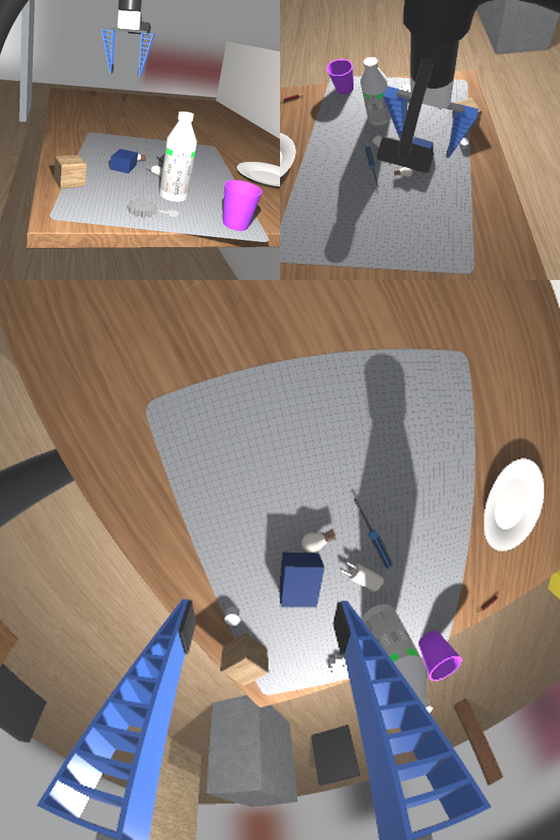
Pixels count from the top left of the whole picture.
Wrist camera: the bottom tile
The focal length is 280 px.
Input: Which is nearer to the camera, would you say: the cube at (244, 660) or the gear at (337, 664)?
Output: The cube.
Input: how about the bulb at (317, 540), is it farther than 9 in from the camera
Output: Yes.
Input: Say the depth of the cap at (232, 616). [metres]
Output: About 0.381 m.
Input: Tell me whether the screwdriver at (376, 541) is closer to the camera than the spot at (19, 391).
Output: Yes.
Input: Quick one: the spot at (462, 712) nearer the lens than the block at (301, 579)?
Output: No.
